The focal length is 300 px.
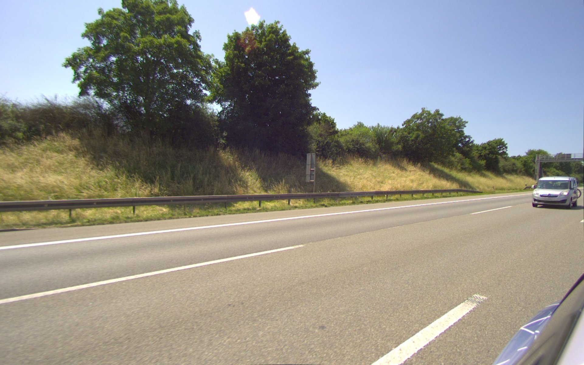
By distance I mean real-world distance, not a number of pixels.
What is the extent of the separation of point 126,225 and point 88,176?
267 inches

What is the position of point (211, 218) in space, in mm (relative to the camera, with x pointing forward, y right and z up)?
(11924, -3018, -1485)

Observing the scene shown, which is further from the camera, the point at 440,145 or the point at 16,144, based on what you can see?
the point at 440,145

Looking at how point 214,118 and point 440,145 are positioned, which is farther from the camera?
point 440,145

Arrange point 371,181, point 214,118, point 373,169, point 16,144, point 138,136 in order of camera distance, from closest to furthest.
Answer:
point 16,144, point 138,136, point 214,118, point 371,181, point 373,169

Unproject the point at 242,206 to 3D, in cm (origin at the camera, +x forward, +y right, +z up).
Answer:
(1664, -249, -147)

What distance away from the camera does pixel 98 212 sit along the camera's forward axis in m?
12.6

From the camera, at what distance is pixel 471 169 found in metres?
53.4

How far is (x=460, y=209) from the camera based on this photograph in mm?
15696

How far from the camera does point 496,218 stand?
1209 centimetres

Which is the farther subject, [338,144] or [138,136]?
[338,144]

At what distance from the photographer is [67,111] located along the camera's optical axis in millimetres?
18569

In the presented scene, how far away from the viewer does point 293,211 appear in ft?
46.9

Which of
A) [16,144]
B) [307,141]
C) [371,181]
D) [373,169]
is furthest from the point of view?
[373,169]

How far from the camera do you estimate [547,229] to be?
928cm

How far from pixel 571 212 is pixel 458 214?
5936 mm

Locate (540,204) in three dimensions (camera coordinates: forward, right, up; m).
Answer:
(18.35, 15.37, -1.47)

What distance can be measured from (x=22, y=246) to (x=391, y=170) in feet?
116

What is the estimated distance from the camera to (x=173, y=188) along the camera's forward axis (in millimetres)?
15739

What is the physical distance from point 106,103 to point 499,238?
23.8m

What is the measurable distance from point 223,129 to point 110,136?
8456mm

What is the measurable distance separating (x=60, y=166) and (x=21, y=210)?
6657mm

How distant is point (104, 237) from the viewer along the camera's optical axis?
8.11 metres
